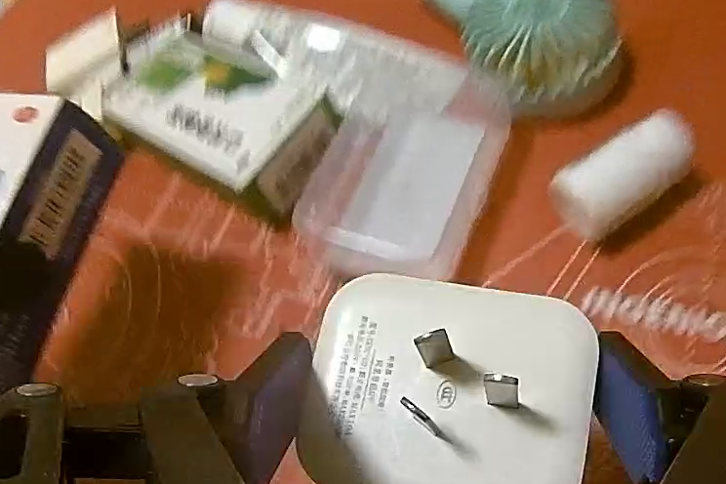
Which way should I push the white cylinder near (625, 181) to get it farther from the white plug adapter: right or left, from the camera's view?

right

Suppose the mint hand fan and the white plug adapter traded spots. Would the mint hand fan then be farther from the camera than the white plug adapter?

no

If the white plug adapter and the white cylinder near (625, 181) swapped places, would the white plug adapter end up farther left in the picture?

no

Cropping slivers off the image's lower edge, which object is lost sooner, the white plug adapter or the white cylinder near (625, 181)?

the white plug adapter

